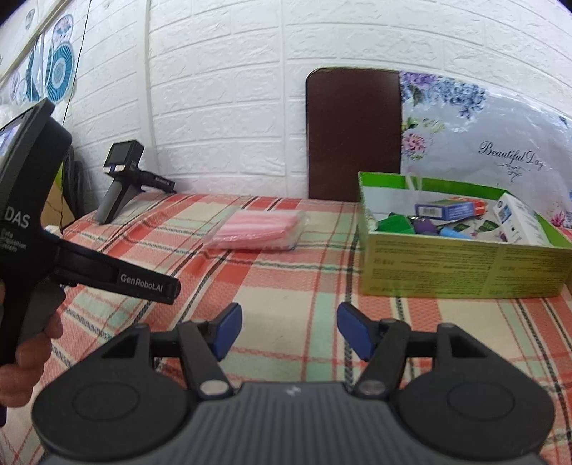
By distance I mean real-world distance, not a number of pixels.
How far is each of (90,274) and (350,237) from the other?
29.8 centimetres

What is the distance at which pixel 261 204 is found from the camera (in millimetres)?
466

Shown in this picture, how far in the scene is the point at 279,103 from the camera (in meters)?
0.440

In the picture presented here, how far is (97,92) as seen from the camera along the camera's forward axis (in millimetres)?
482

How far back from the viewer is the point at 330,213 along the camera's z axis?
1.384 feet

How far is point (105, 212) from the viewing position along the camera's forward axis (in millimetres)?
416

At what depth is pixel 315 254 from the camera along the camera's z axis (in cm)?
30.9

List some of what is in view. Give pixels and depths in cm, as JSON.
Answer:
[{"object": "green cardboard box", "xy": [461, 272], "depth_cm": 21.1}, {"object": "floral pillow", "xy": [493, 150], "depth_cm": 35.6}]

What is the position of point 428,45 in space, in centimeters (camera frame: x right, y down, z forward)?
(23.8, -35.3, 32.2)

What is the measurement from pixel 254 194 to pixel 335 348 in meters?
0.408

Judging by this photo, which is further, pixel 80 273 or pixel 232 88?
pixel 232 88

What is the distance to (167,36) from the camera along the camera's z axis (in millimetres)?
396

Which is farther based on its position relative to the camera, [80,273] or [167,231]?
[167,231]

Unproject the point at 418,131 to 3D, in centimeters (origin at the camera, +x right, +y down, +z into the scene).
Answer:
(21.0, -19.3, 38.3)

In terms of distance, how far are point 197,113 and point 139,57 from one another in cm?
23.1

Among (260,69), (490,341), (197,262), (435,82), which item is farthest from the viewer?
(260,69)

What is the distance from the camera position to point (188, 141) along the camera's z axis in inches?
20.14

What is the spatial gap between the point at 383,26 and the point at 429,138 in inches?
8.77
